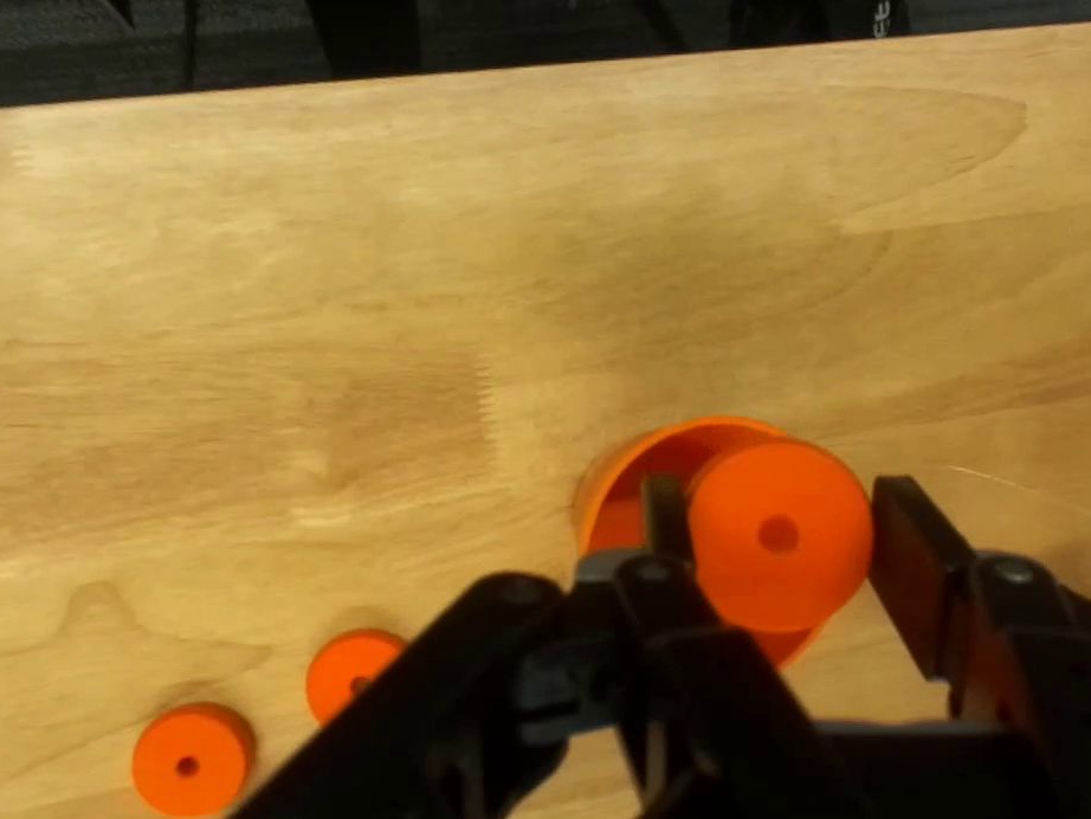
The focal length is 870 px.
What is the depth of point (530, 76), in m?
0.304
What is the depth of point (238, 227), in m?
0.289
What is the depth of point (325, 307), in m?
0.295
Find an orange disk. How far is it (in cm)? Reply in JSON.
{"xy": [193, 753], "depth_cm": 28.5}
